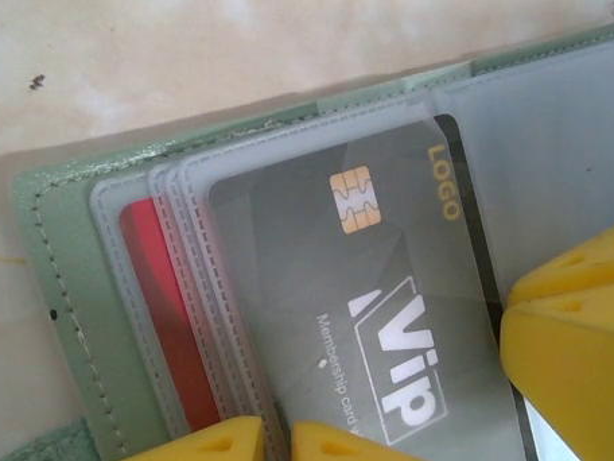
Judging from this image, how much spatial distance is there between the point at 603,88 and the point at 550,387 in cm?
8.0

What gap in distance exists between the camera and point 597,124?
13.4 centimetres

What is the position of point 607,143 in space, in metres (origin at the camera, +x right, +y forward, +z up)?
(0.074, 0.135, 0.021)

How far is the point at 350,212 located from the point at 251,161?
0.069 ft

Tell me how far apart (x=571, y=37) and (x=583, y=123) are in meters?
0.026

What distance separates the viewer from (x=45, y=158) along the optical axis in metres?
0.086

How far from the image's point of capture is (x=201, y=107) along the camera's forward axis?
9.8cm

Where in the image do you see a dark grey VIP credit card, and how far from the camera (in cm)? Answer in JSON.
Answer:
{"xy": [391, 314], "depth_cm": 10.3}

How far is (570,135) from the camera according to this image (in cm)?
12.9

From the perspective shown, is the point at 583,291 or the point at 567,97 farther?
the point at 567,97

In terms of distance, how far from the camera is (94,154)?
0.089 metres

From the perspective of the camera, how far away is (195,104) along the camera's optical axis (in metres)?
0.098

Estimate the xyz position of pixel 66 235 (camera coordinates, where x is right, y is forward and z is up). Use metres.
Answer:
(-0.039, 0.083, -0.001)

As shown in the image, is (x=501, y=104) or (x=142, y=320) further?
(x=501, y=104)

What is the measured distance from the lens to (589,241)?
0.118 meters

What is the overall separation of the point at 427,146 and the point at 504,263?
1.23 inches

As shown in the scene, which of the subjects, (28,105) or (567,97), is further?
(567,97)

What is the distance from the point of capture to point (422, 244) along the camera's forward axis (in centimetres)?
10.7

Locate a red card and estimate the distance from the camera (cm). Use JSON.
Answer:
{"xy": [155, 301], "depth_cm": 8.6}

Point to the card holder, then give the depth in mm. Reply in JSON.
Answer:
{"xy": [67, 274], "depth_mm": 83}
